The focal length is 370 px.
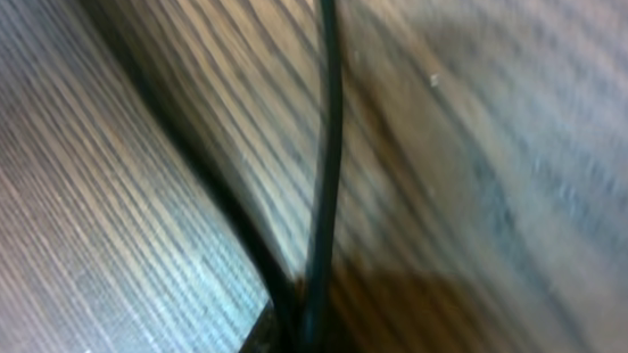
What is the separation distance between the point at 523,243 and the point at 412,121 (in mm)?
38

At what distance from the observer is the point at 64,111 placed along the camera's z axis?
111 mm

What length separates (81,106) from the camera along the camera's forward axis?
11.0 cm

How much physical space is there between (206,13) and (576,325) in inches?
4.71

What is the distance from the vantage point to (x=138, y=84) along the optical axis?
10.5 centimetres

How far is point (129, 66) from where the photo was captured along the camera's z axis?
105 mm

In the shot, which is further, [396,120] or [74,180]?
[74,180]

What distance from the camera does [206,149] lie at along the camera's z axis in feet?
0.33

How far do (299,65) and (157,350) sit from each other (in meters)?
0.09

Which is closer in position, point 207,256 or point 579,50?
point 579,50

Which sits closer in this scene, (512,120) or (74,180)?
(512,120)

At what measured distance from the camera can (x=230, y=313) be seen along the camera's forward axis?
0.10m

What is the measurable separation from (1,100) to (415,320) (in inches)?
5.58

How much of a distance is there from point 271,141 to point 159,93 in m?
0.04

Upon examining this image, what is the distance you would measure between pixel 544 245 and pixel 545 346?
0.080 feet

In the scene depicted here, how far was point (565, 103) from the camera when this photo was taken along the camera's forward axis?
8.2 centimetres

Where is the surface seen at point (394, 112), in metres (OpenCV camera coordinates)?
(0.019, -0.016, 0.090)

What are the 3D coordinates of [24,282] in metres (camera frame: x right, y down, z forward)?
(-0.096, 0.035, 0.120)

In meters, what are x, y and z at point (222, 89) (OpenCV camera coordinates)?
(-0.025, -0.023, 0.099)

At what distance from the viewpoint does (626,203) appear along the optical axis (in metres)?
0.08

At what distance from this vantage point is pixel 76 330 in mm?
116
